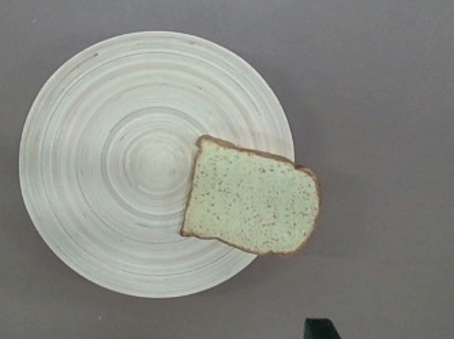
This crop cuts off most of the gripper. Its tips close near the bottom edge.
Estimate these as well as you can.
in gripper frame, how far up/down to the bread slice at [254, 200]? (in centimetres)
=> down by 5.1cm
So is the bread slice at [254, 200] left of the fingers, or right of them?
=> right
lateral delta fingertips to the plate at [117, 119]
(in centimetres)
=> left by 6.4cm
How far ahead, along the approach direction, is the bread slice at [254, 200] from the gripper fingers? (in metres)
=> ~0.402m
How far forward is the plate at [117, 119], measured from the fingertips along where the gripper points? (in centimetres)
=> ~43.0cm
